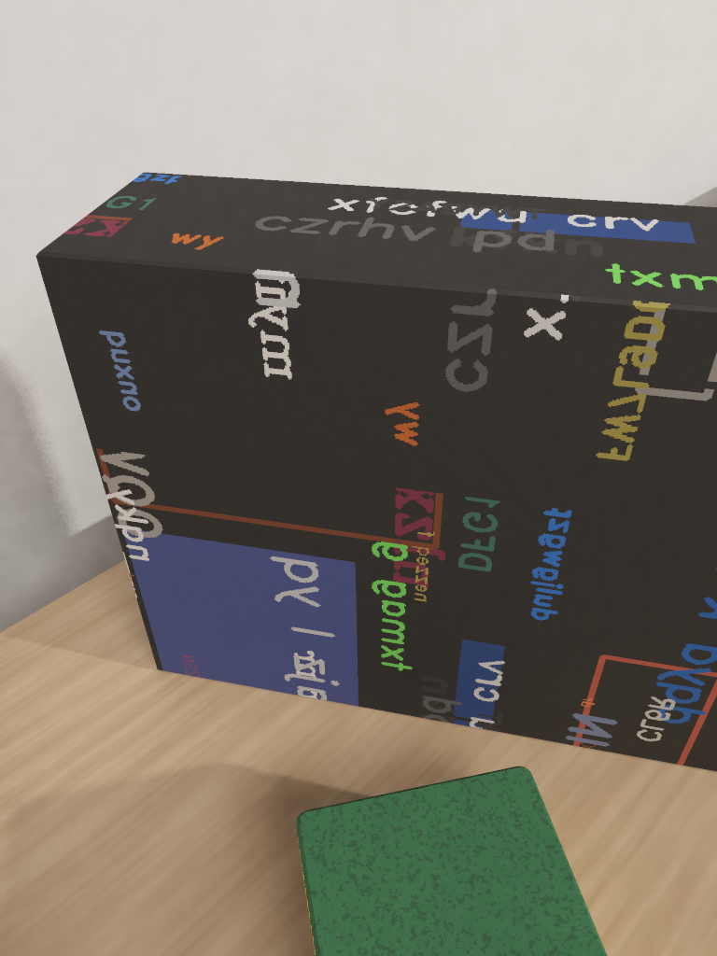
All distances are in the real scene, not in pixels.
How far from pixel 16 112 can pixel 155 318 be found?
5.82 inches

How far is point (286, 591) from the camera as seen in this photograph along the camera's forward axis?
0.241m

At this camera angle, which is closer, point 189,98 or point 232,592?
point 232,592

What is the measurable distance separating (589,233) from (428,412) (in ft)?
0.192

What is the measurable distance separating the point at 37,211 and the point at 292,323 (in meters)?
0.174

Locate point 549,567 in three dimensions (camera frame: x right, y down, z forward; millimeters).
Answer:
(52, 24, 211)

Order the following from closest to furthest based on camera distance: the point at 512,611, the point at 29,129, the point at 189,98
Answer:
1. the point at 512,611
2. the point at 29,129
3. the point at 189,98

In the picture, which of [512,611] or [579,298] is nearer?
[579,298]

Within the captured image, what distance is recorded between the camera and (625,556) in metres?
0.202

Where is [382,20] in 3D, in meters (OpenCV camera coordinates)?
(0.012, -0.223, 0.373)

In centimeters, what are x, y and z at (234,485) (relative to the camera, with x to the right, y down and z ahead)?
(-3.5, 0.2, 21.7)

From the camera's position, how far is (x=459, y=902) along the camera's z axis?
7.37 inches

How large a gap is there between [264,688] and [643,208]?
0.198 m

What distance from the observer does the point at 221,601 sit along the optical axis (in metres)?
0.252

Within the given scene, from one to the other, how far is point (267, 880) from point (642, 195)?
61.6cm

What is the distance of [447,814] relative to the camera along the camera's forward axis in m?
0.204

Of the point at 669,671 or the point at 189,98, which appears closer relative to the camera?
the point at 669,671

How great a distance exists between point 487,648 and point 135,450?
121 mm

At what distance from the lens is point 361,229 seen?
0.191m

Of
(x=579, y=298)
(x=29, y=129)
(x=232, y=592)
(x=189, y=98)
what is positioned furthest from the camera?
(x=189, y=98)

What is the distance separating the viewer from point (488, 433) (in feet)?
0.614

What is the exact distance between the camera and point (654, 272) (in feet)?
0.557

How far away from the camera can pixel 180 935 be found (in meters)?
0.216
